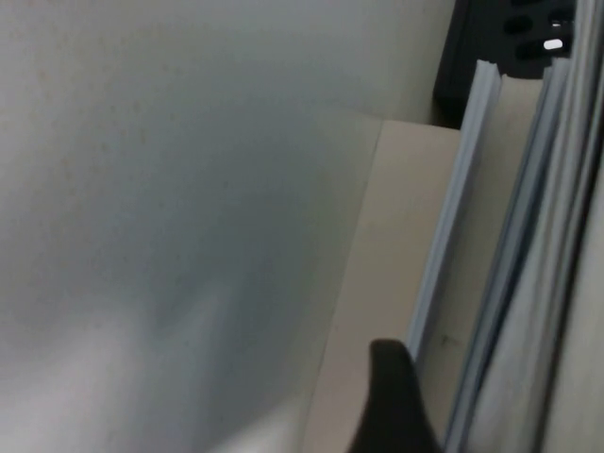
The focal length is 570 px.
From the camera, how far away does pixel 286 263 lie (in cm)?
16.8

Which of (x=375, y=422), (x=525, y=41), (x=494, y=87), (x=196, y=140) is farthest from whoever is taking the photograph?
(x=525, y=41)

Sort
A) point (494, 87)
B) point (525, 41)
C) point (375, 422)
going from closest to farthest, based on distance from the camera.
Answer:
point (375, 422) < point (494, 87) < point (525, 41)

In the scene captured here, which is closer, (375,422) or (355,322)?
(375,422)

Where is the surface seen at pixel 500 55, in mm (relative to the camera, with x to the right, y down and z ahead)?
(89, -79, 253)

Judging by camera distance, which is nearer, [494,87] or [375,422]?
[375,422]

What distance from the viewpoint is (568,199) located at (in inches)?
5.41

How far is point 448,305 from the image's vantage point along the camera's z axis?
172 millimetres

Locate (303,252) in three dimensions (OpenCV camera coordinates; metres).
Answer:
(0.002, 0.006, 0.176)

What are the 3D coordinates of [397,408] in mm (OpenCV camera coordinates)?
(15, 26, 84)

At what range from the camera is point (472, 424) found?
6.23 inches

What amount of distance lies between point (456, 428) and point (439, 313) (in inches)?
1.29

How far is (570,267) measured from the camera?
0.136 m

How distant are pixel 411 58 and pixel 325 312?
109 mm

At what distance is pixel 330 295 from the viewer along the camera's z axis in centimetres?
20.3

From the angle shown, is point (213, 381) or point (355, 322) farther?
point (355, 322)

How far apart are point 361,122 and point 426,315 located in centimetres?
7.0

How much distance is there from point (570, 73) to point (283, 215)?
8.3cm

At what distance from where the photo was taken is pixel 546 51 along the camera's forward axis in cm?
24.7

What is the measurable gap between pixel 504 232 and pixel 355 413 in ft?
0.277

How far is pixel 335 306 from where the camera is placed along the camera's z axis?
8.21 inches

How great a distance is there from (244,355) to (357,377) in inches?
2.33

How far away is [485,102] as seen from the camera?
0.550ft
